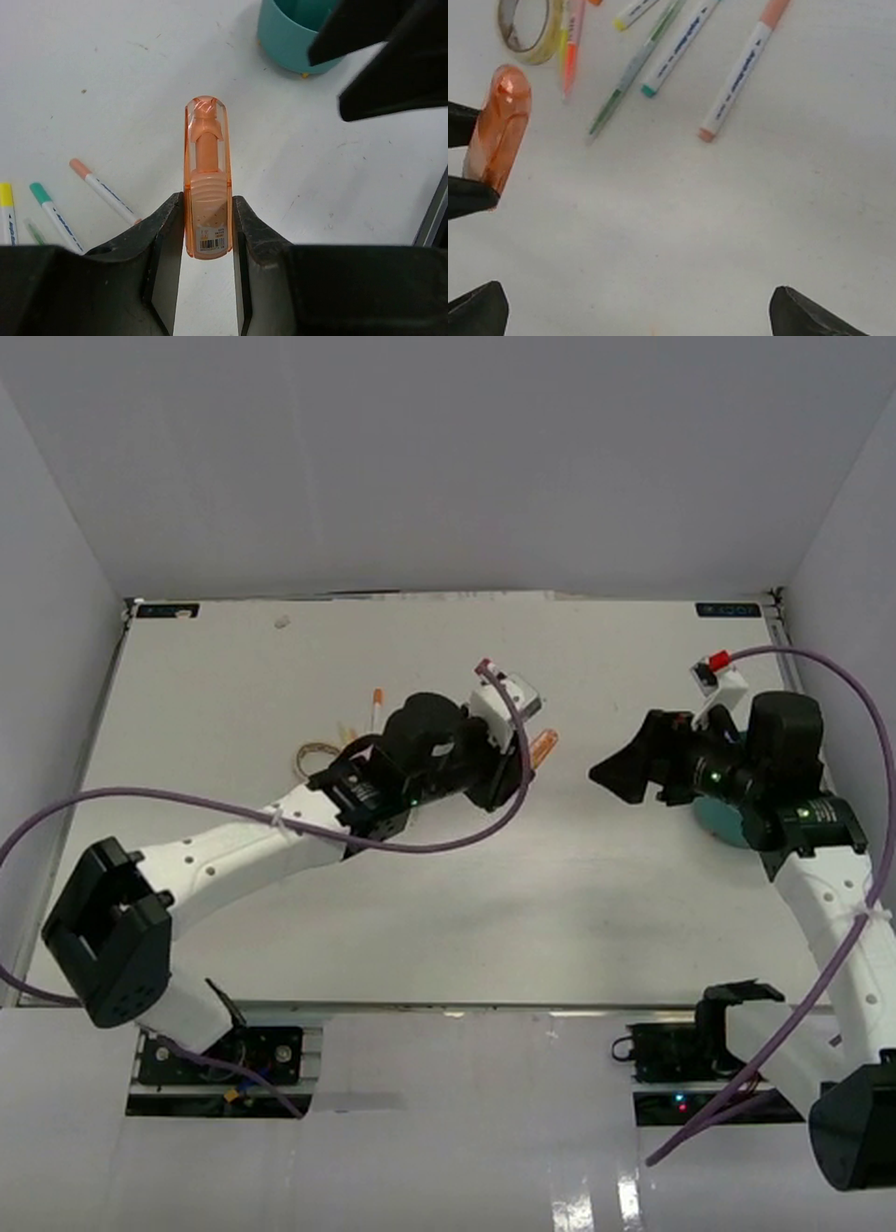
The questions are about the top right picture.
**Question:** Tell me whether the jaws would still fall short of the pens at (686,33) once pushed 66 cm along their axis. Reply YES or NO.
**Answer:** NO.

